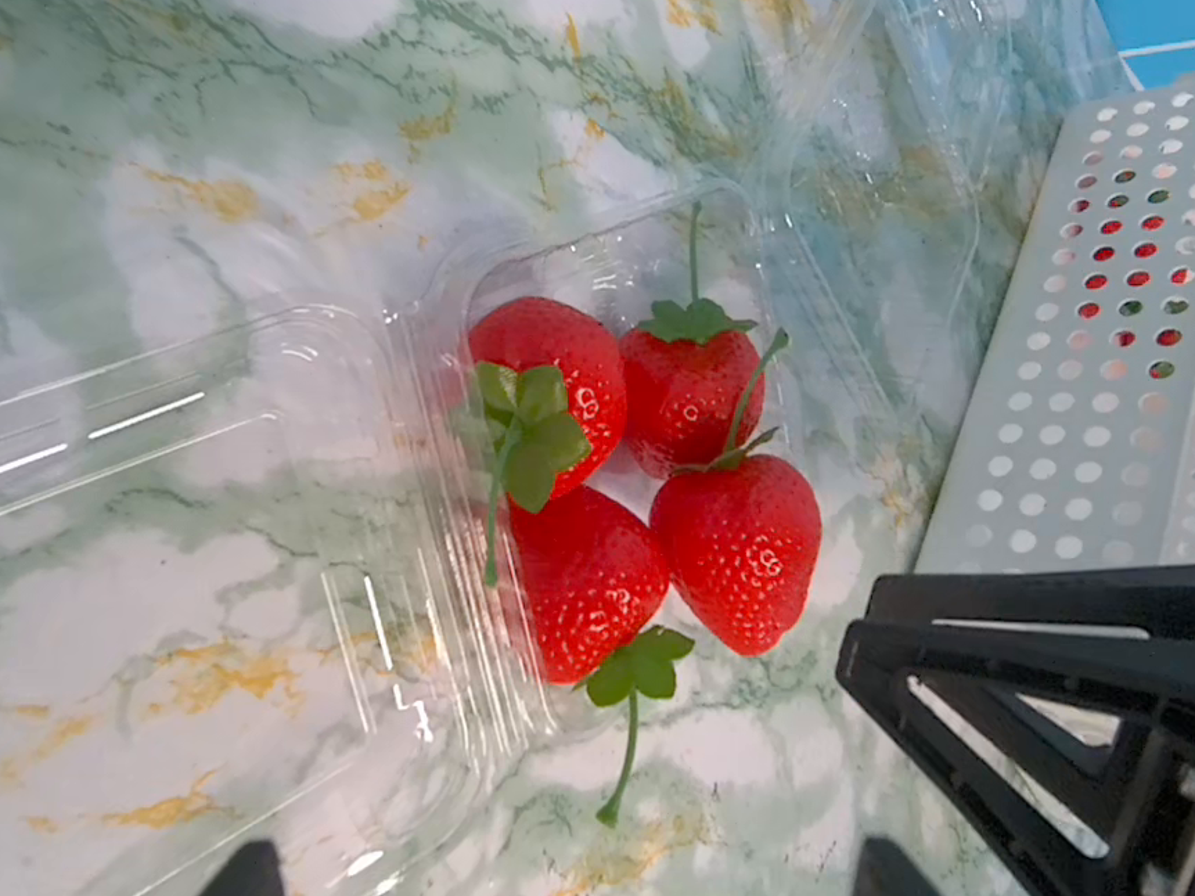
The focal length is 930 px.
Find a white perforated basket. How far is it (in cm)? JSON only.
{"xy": [1129, 452], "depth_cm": 33.4}
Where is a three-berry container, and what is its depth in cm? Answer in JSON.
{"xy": [112, 625], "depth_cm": 16.0}
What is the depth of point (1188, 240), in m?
0.38
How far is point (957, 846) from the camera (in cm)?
39.1
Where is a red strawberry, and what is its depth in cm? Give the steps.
Location: (528, 335)
Edge pixels: (515, 299), (605, 458)
Size in pixels = √((605 − 515)² + (458 − 299)²) = 183 px
Physical size ≈ 3.7 cm
Distance = focal length × physical size ÷ size in pixels = 930 × 3.7 ÷ 183 = 18.8 cm
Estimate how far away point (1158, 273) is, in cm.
37.3
